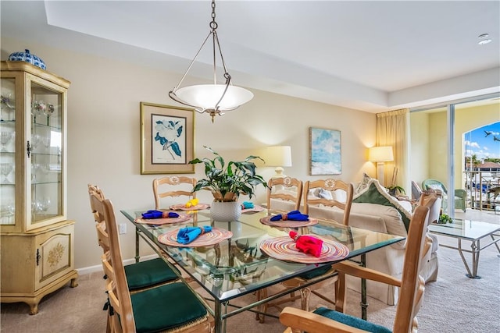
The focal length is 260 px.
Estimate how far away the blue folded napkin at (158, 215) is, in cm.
172.5
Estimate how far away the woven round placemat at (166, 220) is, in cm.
166.4
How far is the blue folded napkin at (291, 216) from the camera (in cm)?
171.6
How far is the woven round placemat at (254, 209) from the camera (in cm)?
213.0
